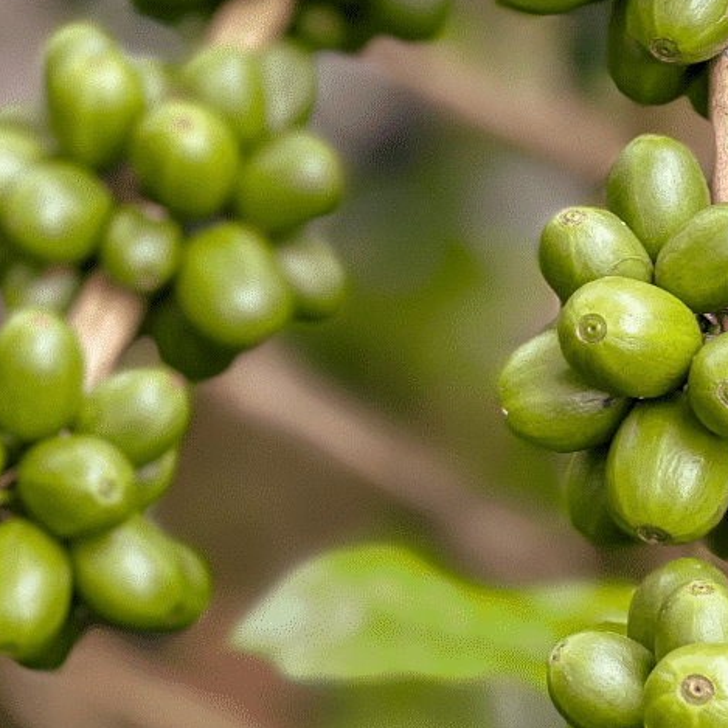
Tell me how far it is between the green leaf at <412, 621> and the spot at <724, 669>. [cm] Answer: ~7.6 cm.
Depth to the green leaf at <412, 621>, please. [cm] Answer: ~25.3 cm.
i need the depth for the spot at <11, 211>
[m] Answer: ~0.247 m.
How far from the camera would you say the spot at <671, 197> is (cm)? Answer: ~21.4 cm.
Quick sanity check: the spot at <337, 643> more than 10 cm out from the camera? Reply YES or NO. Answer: YES.
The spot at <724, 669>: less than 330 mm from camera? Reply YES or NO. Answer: YES.
